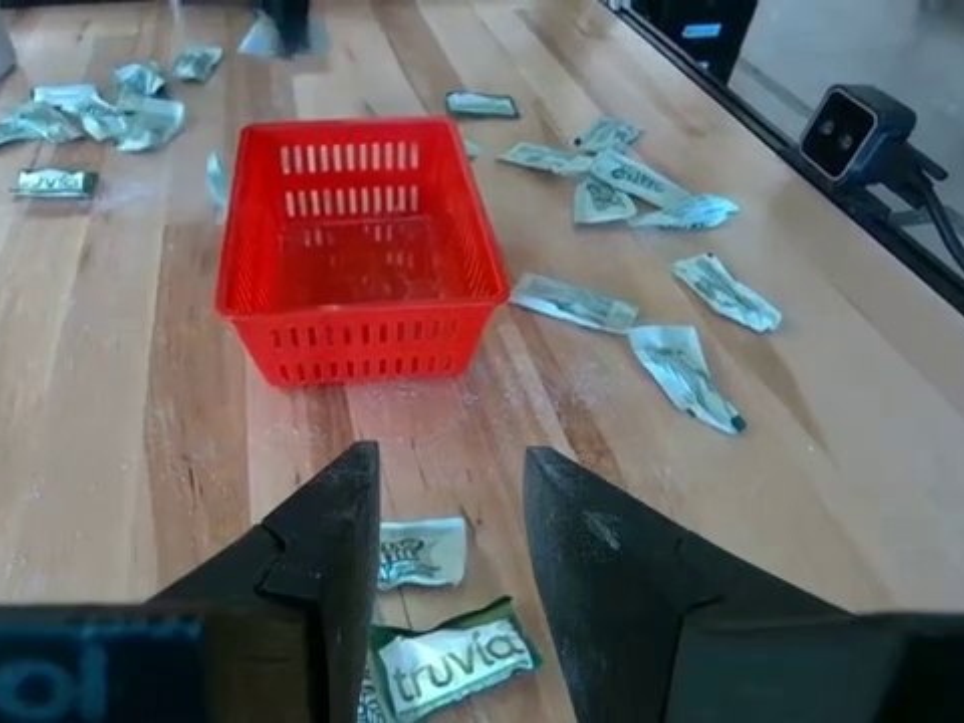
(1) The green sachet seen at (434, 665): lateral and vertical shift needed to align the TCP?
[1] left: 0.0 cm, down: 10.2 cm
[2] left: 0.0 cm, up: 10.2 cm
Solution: [1]
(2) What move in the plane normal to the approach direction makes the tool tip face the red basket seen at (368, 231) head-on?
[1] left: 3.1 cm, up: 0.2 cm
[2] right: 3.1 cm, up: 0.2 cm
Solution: [1]
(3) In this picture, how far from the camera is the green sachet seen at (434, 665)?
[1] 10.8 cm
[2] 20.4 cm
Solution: [2]
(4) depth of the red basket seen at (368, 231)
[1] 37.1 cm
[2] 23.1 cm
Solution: [1]
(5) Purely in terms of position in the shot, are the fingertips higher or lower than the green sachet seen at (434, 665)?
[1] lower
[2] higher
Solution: [2]
